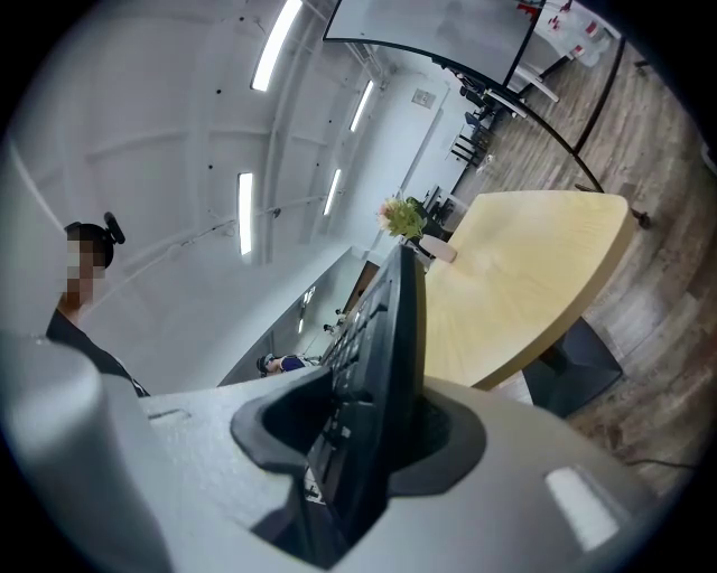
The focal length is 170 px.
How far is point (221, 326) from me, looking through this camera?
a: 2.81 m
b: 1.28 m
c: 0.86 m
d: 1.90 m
a
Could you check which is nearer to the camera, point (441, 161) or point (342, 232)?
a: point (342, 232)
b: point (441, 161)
b
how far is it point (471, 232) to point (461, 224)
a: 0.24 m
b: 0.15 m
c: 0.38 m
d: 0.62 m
b
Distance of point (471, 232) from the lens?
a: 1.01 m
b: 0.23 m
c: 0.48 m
c
